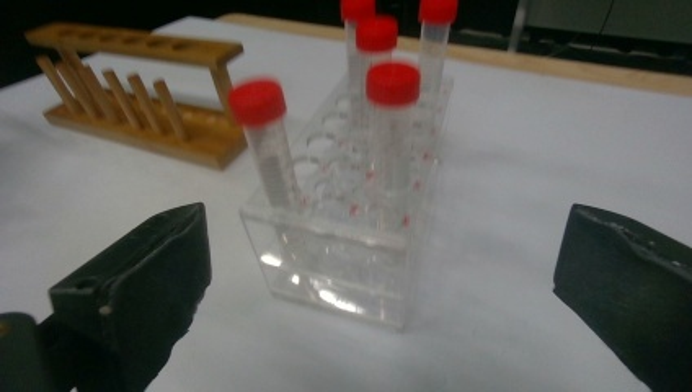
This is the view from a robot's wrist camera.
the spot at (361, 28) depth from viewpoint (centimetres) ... 17.3
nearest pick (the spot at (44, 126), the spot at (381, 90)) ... spot at (381, 90)
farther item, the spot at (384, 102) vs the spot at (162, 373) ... spot at (162, 373)
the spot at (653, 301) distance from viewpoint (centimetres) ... 6.4
